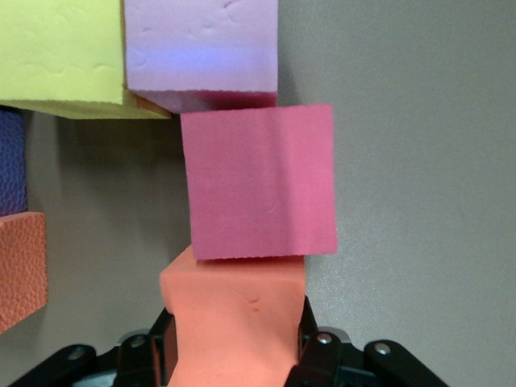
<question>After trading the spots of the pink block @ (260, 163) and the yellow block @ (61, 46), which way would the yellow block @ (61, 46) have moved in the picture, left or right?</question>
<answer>Right</answer>
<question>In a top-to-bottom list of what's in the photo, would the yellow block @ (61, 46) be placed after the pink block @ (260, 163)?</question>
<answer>No</answer>
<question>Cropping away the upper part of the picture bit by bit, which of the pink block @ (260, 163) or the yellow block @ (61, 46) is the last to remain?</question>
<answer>The pink block</answer>
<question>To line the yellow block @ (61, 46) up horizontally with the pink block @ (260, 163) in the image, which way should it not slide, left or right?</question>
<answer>Left</answer>
